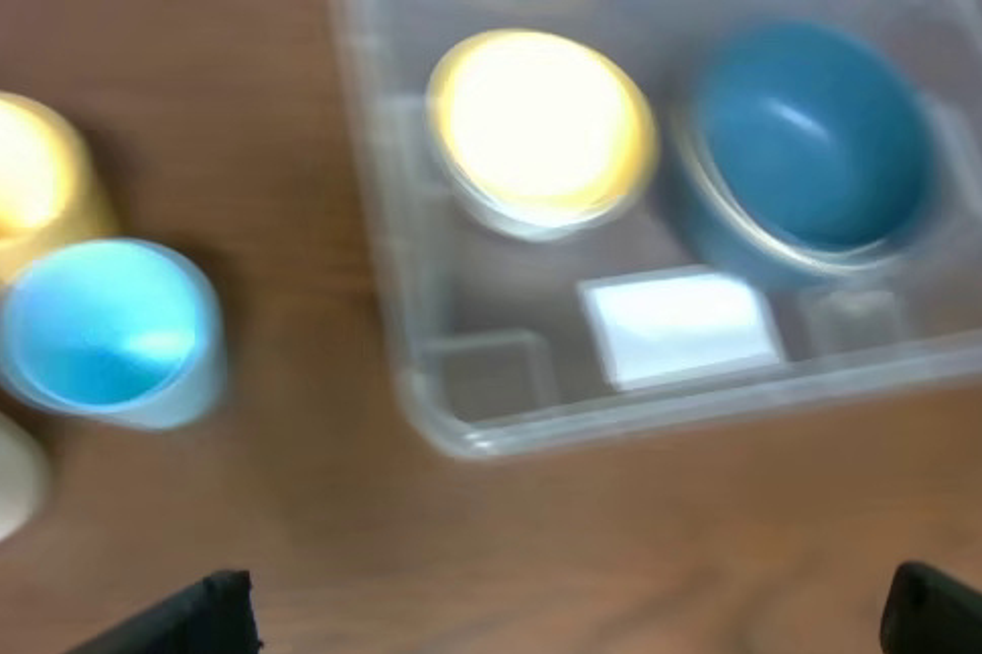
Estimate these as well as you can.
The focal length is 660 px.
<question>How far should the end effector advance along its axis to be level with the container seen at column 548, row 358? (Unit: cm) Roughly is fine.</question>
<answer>Roughly 30 centimetres.</answer>
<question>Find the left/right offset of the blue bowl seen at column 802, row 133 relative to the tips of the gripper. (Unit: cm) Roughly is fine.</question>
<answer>17 centimetres right, more or less.</answer>
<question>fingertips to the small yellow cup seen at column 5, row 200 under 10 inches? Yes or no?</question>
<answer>no</answer>
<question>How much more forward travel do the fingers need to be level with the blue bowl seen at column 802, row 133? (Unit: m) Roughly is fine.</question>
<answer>0.42 metres.</answer>
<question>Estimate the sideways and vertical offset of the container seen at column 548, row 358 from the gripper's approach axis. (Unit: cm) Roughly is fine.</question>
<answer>Move 1 centimetre left and 10 centimetres down.</answer>
